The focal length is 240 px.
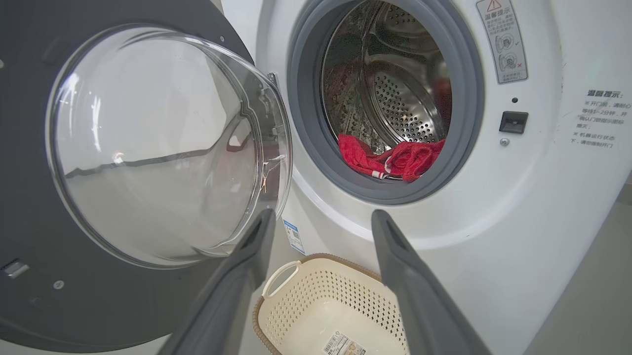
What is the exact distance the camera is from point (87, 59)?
0.178 metres

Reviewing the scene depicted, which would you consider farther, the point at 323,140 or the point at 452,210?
the point at 323,140

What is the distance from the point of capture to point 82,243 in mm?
183

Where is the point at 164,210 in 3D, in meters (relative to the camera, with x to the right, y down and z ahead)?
(-0.141, 0.030, 0.226)

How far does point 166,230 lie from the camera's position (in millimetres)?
233

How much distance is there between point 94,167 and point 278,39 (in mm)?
326

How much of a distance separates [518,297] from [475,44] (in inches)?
11.55

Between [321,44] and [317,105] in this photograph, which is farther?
[317,105]

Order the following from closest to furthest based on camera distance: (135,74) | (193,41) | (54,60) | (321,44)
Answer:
1. (54,60)
2. (135,74)
3. (193,41)
4. (321,44)

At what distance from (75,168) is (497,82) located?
1.197 feet

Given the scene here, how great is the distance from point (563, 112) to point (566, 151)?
0.110 feet

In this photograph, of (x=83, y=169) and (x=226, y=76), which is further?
(x=226, y=76)

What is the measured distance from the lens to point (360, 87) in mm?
631

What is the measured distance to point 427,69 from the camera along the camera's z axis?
1.780ft

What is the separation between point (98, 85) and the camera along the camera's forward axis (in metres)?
0.185

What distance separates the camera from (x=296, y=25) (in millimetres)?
361

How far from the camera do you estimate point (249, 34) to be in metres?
0.410

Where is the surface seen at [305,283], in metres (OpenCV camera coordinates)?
(-0.020, 0.231, 0.538)

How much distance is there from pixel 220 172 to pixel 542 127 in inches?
12.49

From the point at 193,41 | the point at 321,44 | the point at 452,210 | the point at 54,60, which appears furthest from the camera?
the point at 321,44

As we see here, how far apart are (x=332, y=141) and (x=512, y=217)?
32.0cm

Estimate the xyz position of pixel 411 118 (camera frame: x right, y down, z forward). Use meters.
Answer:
(0.244, -0.155, 0.610)

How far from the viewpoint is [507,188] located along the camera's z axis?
0.256 metres
